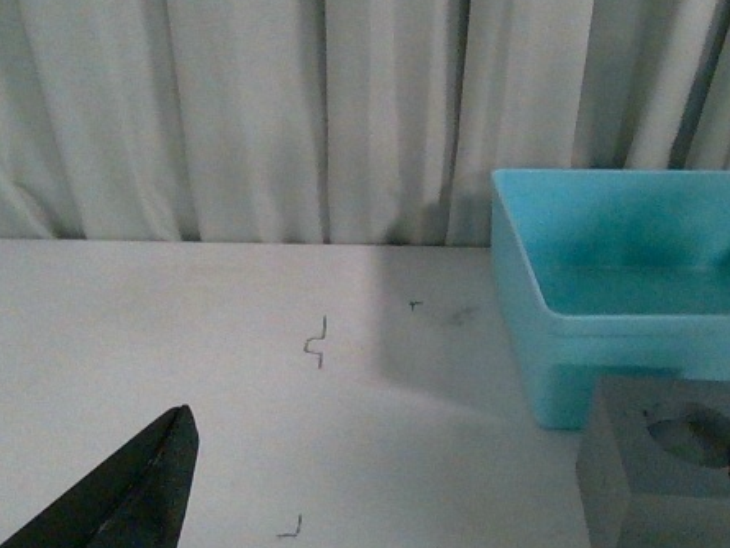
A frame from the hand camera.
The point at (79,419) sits 47.4 cm from the camera.
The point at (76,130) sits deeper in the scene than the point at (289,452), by 16.6 cm.
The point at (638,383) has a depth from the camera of 37.4 cm.
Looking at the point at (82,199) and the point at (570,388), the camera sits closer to the point at (570,388).
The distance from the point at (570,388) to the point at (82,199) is 49.3 cm.
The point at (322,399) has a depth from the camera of 48.7 cm.
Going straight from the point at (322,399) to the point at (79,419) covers 17.4 cm.
